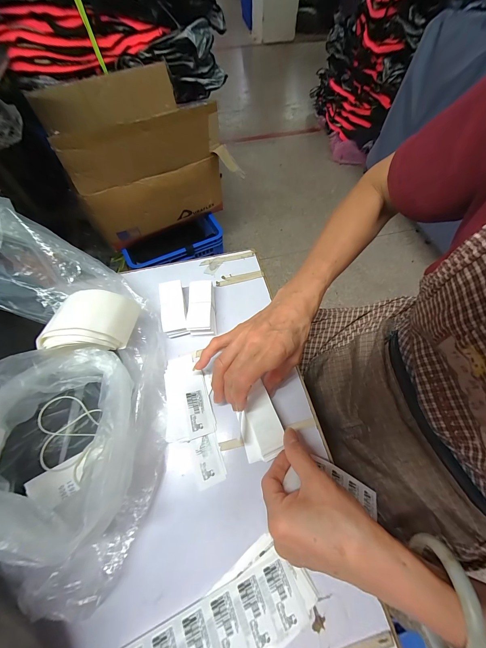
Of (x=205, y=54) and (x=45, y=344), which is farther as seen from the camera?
(x=205, y=54)

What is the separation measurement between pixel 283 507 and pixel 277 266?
4.123ft

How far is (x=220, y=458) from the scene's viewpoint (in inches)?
10.95

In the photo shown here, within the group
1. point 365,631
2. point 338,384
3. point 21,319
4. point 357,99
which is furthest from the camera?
point 357,99

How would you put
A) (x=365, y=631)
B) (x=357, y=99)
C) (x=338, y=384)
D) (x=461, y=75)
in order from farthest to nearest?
(x=357, y=99)
(x=461, y=75)
(x=338, y=384)
(x=365, y=631)

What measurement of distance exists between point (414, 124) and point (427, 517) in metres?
1.627

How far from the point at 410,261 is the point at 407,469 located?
4.599 feet

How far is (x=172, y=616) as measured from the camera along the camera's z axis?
0.723 feet

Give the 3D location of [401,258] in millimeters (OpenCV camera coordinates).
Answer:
(877, -362, 1350)

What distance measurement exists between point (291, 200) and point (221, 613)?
1.744 metres

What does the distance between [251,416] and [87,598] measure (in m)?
0.199

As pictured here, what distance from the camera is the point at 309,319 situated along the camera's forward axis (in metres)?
0.273

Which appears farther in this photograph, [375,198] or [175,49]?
[175,49]

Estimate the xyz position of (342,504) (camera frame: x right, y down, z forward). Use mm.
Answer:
(77, 138, 193)

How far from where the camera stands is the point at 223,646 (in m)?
0.210

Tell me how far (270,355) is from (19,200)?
1.535 meters

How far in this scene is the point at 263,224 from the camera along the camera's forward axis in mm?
1475

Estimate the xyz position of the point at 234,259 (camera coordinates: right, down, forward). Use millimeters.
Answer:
(-14, -106, 404)

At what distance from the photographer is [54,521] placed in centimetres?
18.5

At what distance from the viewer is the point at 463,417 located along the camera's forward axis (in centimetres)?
23.4

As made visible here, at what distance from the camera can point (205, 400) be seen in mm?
300

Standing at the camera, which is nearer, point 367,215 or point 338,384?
point 367,215

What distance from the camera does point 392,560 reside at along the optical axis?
0.556 ft
